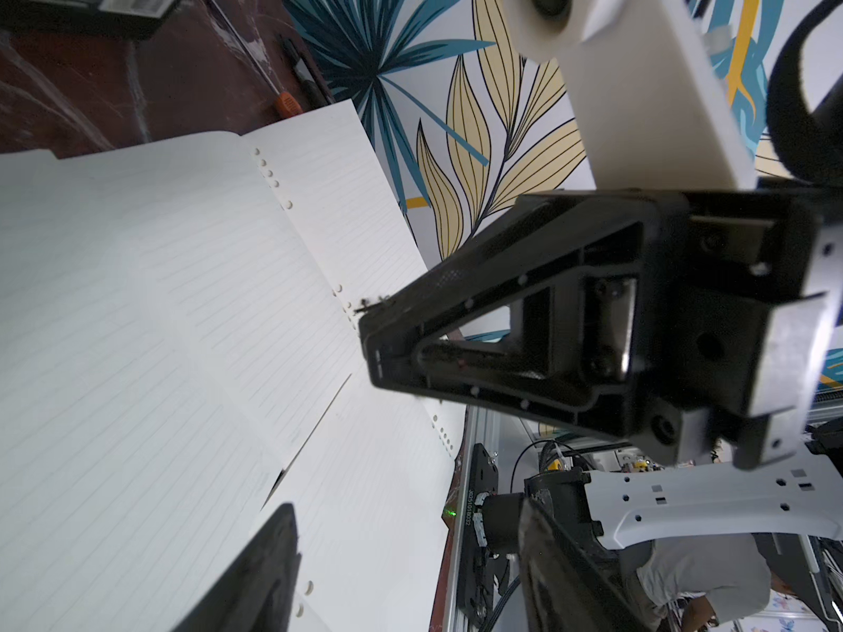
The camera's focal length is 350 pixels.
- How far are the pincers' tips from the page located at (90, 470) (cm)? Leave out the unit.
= 16.2
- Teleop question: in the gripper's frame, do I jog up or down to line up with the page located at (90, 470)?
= down
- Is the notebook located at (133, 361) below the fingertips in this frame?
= no
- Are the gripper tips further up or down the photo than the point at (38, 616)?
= up
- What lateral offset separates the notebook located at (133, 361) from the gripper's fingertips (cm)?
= 14.7 left
